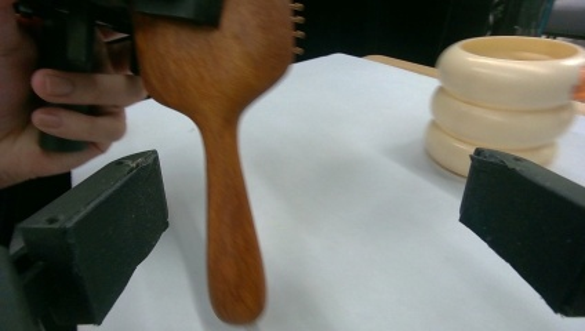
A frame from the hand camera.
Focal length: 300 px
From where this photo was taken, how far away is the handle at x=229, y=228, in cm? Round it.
14 centimeters
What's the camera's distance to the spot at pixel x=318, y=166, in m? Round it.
0.29 meters
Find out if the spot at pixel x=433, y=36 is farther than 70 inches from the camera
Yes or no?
no
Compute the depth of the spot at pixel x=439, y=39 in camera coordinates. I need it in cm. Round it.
130 centimeters
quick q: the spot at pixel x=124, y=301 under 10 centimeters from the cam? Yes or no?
no
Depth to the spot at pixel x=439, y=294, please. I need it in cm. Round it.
17 centimeters
